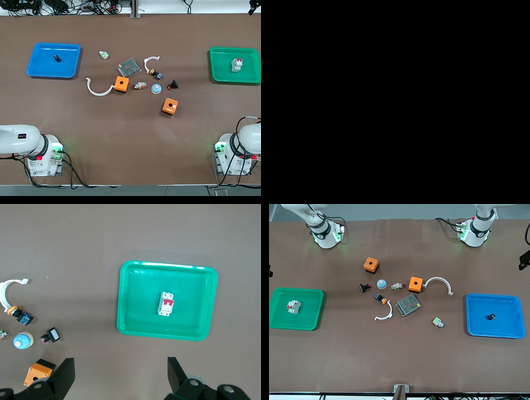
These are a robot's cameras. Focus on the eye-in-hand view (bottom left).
1. Is the green tray at (163, 334) still farther away than 300 millimeters along the line the tool tip is pointing? Yes or no?
yes
2. How should I move, left or right, to get my gripper in line with the green tray at (163, 334)?
right
